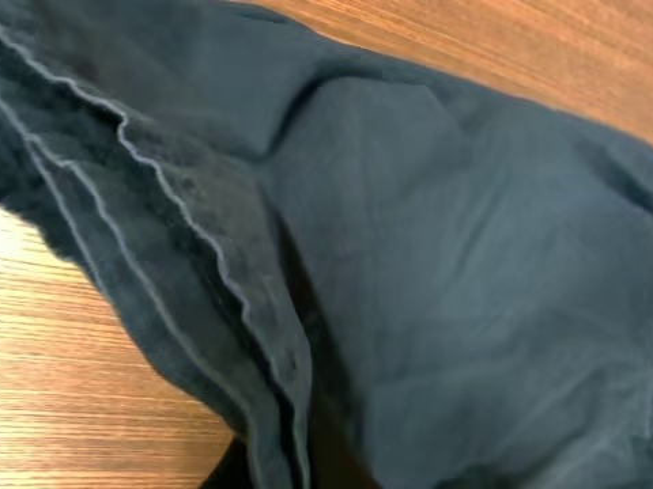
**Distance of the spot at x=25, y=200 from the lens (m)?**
Somewhere near 0.177 meters.

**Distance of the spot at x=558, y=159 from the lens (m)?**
Somewhere near 0.298 meters.

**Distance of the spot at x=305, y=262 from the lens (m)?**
Somewhere near 0.230 meters.

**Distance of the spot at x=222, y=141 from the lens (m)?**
Somewhere near 0.215 meters.

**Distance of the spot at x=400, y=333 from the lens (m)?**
Somewhere near 0.250 meters.

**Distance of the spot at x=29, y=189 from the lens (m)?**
Somewhere near 0.176 meters.

